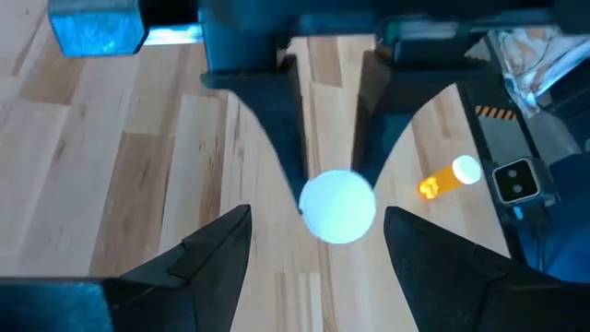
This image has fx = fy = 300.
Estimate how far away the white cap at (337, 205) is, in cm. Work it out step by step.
True size ≈ 2.6 cm
Edge pixels: (337, 171), (337, 243)
Size in the image = 243 − 171 = 72 px
Depth = focal length × true size / size in the image = 300 × 2.6 / 72 = 10.8 cm
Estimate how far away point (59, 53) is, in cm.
27.3
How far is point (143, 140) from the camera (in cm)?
26.4
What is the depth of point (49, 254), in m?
0.212
